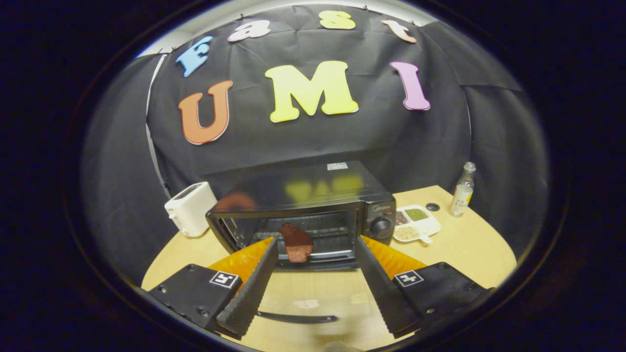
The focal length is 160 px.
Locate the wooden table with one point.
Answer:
(469, 244)

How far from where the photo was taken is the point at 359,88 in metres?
0.521

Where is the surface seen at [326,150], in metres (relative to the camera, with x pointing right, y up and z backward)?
(0.036, 0.122, -0.592)

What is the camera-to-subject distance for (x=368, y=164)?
61.9cm

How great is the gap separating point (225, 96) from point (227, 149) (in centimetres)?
27.9

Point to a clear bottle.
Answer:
[462,190]

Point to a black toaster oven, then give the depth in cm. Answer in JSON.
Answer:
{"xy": [313, 195], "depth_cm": 25.1}

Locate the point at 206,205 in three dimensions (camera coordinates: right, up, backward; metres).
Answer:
(-0.420, -0.116, -0.479)

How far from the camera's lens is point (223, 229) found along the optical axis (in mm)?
242

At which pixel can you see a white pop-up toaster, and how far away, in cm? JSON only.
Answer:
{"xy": [190, 209], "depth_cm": 38.4}

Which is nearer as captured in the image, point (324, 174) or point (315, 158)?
point (324, 174)

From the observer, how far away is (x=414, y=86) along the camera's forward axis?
0.479m

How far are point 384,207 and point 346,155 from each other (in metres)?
0.412

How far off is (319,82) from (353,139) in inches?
11.89

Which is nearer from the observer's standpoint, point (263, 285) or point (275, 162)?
point (263, 285)

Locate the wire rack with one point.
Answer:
(332, 231)

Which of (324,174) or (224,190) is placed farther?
(224,190)

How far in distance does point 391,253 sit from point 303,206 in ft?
0.480

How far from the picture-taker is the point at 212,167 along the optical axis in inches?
22.61

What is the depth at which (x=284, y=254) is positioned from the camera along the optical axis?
0.300 m

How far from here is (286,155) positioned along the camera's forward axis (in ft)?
1.934

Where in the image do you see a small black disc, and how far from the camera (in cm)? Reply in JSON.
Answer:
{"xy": [432, 207], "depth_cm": 41.9}

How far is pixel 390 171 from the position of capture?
637 millimetres
